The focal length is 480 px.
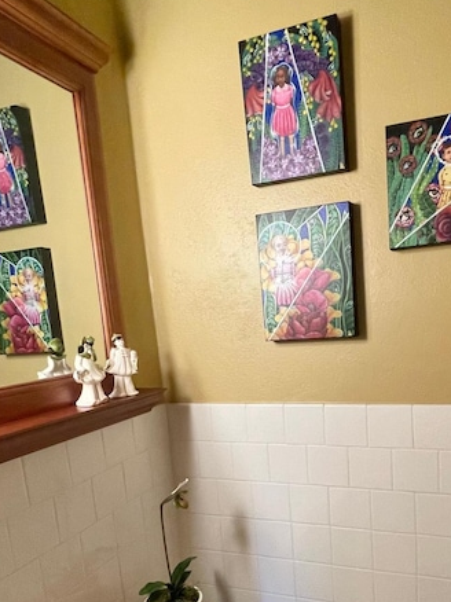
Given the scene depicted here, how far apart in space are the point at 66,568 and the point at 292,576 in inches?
22.7

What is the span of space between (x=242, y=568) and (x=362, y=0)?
141cm

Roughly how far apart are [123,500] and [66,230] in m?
0.65

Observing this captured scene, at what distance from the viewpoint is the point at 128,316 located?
129cm

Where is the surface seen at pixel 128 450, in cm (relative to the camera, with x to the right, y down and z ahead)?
(-24, 38, 120)

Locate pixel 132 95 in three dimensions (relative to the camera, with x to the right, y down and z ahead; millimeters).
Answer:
(-221, -503, 1401)

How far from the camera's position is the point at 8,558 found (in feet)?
2.89

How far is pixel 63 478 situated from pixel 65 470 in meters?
0.02

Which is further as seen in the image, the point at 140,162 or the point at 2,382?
the point at 140,162

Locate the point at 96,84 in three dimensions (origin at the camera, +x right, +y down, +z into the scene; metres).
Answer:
(-0.29, -0.49, 1.32)

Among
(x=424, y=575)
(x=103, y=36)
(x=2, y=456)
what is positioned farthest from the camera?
(x=103, y=36)

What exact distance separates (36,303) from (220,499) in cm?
68

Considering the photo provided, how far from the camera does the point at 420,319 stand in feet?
3.46

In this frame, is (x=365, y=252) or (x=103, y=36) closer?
(x=365, y=252)

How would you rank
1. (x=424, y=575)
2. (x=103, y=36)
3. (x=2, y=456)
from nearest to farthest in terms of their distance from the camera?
(x=2, y=456) → (x=424, y=575) → (x=103, y=36)

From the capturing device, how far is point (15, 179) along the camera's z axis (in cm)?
112

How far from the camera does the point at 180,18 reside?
1328 millimetres

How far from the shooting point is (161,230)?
136 cm

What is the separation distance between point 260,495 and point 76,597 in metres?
0.49

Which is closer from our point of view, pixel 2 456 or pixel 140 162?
pixel 2 456

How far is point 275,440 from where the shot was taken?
1.20 m

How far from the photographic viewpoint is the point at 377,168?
111cm

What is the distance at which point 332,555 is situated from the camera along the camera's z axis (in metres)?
1.13
